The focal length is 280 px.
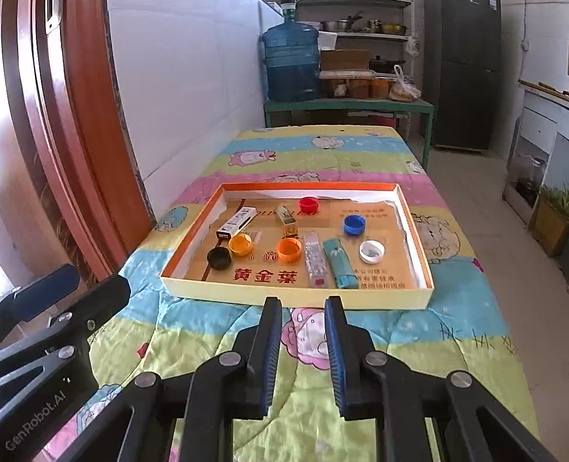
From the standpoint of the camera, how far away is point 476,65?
5.022 ft

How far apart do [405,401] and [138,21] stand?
562mm

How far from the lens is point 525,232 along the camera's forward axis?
107.9 centimetres

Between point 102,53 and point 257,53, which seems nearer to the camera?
point 102,53

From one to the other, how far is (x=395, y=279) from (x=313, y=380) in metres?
0.154

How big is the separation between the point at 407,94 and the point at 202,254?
122.0cm

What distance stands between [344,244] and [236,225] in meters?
0.152

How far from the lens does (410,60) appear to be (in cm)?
182.5

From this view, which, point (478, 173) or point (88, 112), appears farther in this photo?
point (478, 173)

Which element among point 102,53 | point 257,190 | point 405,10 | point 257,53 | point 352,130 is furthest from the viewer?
point 405,10

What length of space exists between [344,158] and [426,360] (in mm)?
486

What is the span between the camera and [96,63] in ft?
0.895

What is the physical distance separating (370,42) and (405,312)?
97.56 inches

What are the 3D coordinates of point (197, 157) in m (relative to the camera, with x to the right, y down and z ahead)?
(-0.206, -0.172, 0.616)

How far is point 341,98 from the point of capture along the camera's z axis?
1.210m

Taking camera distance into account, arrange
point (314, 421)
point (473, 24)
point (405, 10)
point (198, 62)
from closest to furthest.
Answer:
1. point (314, 421)
2. point (198, 62)
3. point (473, 24)
4. point (405, 10)

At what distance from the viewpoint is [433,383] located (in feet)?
0.216

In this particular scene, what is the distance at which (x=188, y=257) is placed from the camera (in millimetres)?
360

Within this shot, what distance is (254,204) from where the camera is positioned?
0.464 m

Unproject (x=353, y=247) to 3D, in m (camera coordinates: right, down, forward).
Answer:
(0.088, 0.021, 0.353)

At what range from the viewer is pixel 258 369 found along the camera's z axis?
77 mm

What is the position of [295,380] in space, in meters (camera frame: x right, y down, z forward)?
(0.008, 0.132, 0.222)

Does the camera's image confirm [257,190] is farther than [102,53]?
Yes
